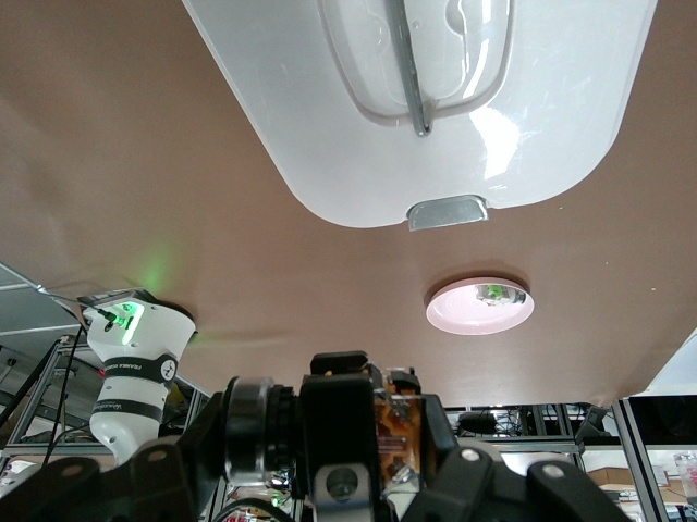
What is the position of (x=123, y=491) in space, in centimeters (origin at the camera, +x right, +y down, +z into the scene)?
(-5.7, 5.6, 10.4)

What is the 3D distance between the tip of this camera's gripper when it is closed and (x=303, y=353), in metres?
0.81

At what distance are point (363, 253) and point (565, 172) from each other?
0.37 m

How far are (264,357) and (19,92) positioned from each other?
2.265 feet

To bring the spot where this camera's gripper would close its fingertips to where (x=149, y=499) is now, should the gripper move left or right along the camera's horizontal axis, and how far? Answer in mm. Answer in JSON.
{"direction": "left", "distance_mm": 33}

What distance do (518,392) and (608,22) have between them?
1.05 meters

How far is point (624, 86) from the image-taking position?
9.58 inches

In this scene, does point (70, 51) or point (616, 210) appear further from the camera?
point (616, 210)

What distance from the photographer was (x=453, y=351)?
917 mm

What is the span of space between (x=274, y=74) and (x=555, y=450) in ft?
6.22

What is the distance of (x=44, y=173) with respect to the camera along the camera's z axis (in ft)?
1.75

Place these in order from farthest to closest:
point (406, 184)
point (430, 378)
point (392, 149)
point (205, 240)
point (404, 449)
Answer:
1. point (430, 378)
2. point (205, 240)
3. point (406, 184)
4. point (392, 149)
5. point (404, 449)

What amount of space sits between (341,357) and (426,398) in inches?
1.36

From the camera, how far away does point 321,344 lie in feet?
3.00

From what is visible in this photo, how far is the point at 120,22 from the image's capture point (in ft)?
1.24

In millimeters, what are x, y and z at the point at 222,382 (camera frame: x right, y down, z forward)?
(-352, 318, 1145)

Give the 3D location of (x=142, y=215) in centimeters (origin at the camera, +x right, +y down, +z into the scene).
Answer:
(-29.6, -7.0, 59.2)

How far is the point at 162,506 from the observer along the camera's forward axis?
0.279 feet

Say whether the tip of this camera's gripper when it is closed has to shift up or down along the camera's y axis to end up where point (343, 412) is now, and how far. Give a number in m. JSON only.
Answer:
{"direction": "up", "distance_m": 0.018}

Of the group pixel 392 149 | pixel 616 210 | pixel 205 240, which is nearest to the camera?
pixel 392 149

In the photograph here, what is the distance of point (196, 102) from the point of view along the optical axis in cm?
44.0

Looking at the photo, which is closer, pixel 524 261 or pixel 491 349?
pixel 524 261

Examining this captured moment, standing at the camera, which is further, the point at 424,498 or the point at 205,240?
the point at 205,240

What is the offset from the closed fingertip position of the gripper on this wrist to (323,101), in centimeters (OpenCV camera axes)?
(-0.7, -16.4, 9.7)

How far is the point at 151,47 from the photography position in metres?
0.39

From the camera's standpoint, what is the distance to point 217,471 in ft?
0.44

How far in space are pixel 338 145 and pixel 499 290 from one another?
1.545 ft
